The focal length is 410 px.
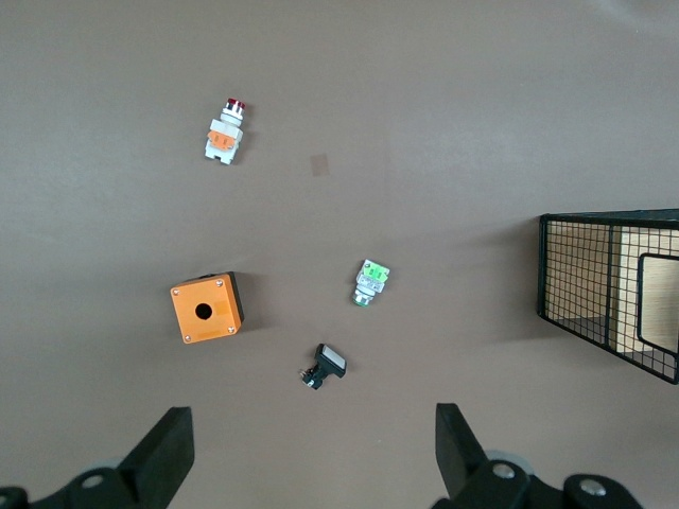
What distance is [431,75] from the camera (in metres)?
0.57

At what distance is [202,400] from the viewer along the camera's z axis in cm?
61.7

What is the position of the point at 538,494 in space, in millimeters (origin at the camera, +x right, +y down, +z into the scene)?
(48, 58, 101)

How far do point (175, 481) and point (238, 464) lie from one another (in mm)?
567

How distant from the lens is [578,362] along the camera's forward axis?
645mm

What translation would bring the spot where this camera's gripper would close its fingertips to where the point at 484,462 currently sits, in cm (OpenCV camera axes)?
(4.9, -0.6, -5.2)

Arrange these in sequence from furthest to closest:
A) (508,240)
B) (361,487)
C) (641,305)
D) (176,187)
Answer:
(361,487) > (508,240) > (176,187) > (641,305)

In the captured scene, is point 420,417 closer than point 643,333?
No

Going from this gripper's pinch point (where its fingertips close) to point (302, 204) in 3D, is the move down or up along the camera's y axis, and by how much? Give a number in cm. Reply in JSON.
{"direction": "up", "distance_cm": 14.1}

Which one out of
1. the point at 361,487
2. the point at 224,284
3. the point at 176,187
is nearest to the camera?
the point at 224,284

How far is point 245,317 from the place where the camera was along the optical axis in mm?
604

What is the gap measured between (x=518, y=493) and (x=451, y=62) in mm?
592

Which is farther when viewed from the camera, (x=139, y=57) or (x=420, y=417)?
(x=420, y=417)

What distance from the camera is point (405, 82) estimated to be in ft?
1.88

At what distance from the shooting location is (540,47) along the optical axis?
0.58 meters

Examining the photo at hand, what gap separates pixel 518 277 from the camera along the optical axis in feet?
2.04

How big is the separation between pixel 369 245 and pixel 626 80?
0.44m

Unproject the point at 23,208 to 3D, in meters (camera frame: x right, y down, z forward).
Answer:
(-0.441, -0.070, 0.564)

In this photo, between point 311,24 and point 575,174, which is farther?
point 575,174

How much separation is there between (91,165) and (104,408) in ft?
1.17

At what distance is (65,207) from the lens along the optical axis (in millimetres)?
567

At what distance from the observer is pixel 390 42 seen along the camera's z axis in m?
0.56

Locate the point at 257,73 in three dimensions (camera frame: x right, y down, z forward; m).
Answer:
(-0.117, -0.254, 0.559)

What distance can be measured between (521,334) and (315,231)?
35.4cm

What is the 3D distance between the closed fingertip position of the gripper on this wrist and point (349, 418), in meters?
0.51

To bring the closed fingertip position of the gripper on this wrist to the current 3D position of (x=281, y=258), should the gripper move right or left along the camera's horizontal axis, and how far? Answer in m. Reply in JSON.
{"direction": "left", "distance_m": 0.078}
